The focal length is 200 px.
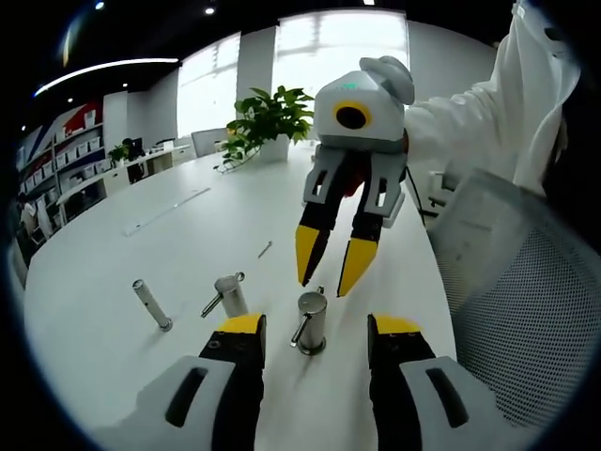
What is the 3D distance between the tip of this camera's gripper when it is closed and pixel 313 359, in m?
0.064

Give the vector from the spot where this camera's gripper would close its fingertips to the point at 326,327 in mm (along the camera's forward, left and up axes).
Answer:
(64, -9, -38)

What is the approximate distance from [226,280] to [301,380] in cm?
10.3

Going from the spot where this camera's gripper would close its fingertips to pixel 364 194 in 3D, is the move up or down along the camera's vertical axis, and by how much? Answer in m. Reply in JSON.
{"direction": "up", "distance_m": 0.089}

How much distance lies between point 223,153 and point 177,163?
206.9 cm

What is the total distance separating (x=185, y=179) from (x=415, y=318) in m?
0.810

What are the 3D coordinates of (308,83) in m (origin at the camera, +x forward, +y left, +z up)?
(2.076, 0.070, 1.902)

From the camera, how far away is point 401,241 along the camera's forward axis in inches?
12.56

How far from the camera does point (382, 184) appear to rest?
0.526 feet

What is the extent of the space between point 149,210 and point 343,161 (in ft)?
1.676

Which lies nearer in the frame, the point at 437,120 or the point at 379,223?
the point at 379,223

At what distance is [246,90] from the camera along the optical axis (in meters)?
2.274

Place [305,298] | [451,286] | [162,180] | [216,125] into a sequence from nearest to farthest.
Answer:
[305,298], [451,286], [162,180], [216,125]

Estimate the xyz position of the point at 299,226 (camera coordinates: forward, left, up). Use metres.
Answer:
(0.168, 0.012, 0.002)

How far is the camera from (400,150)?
15.6 centimetres

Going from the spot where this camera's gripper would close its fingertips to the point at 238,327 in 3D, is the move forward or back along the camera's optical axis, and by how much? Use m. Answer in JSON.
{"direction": "back", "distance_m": 0.029}

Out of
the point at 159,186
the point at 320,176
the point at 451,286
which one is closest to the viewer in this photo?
the point at 320,176

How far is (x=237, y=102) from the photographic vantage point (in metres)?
0.722

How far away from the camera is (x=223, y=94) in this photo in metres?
2.483

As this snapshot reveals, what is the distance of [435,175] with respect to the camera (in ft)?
5.721

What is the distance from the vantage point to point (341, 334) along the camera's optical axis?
0.566ft

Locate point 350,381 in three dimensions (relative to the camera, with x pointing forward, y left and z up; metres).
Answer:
(0.129, -0.031, -0.126)

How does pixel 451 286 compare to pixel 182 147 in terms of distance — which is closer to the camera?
pixel 451 286

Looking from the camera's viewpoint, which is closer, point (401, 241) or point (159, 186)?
point (401, 241)

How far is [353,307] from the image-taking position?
20.1 centimetres

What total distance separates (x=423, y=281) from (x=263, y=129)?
2.660 ft

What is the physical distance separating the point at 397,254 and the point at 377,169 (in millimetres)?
173
